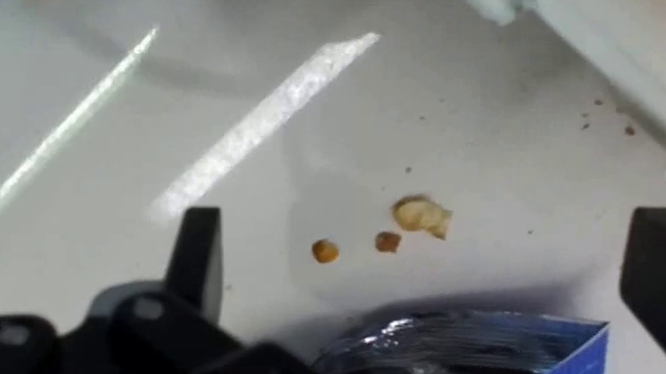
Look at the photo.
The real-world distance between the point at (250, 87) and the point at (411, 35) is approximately 0.05m.
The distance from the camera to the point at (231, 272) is 0.24m.
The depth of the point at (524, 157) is 0.23m.
